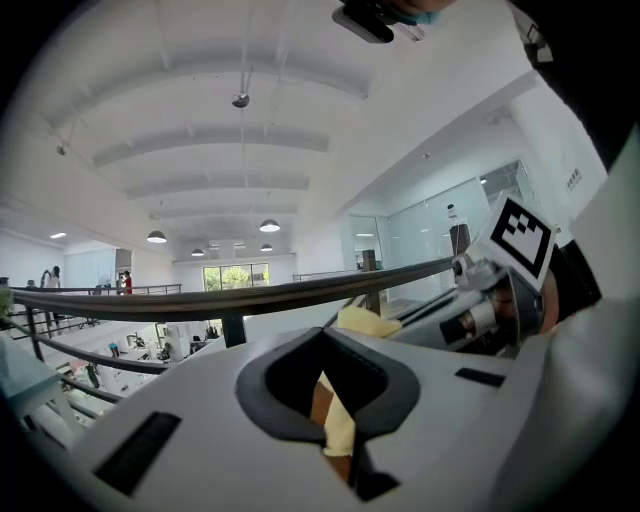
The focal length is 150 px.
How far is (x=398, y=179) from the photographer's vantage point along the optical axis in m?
3.399

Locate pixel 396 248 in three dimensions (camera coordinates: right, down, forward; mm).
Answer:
(2131, -187, 3946)

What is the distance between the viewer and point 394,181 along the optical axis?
3.526m

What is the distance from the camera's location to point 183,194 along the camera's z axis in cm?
312.3

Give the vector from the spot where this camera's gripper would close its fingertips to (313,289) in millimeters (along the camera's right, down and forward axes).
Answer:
(-28, 52, 346)

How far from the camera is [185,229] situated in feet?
14.923

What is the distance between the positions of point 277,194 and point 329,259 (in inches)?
99.26

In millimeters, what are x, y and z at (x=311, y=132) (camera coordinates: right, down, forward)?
(-170, -2466, 2541)

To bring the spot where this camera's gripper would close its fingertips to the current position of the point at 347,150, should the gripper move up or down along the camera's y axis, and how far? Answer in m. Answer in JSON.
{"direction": "up", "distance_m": 1.951}

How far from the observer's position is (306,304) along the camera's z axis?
44.8 centimetres

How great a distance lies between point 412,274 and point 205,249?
6.819 metres

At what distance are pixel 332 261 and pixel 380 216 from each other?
74.75 inches

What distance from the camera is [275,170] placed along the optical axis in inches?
137.07

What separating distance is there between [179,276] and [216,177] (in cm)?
482.3

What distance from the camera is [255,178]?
3620 mm

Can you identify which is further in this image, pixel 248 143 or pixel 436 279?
pixel 436 279

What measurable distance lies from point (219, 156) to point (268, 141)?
1.174 m

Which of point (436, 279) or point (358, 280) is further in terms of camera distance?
point (436, 279)

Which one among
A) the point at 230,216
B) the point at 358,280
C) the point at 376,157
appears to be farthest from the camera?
the point at 230,216

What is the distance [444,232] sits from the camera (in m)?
2.672

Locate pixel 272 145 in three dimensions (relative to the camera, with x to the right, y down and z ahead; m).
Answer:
(-0.956, -2.216, 2.582)

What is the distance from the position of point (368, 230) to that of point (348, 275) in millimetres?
3725

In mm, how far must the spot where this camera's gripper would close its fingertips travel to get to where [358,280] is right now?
436

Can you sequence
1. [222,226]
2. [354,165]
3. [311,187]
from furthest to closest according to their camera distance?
1. [222,226]
2. [311,187]
3. [354,165]

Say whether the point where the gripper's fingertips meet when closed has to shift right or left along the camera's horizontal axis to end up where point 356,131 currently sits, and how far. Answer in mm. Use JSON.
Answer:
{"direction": "right", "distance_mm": 600}

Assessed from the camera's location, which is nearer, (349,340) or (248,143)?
(349,340)

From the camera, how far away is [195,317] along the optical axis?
32.6 cm
